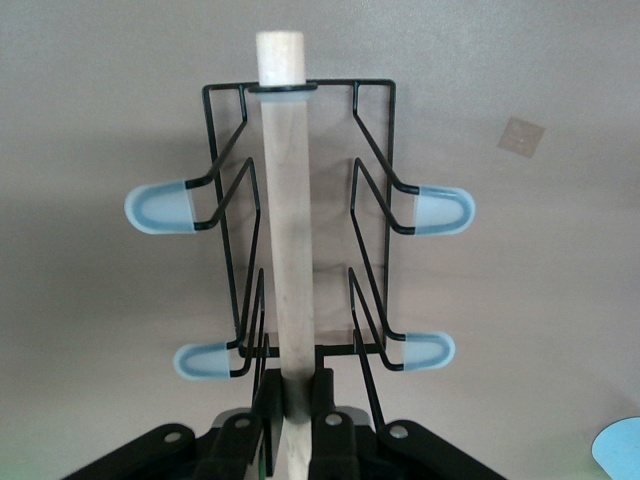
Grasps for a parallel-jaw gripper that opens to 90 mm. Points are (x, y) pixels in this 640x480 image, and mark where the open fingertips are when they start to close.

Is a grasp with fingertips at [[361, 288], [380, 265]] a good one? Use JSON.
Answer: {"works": false, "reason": "blocked"}

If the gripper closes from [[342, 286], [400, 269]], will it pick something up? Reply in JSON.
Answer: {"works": true}

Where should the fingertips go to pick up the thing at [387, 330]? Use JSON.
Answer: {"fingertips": [[355, 281], [386, 272]]}

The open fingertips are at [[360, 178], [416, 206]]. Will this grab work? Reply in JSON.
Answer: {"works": false, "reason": "blocked"}

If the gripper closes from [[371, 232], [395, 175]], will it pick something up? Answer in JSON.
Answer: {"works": true}

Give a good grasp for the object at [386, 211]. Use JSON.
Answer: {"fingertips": [[361, 217], [379, 180]]}

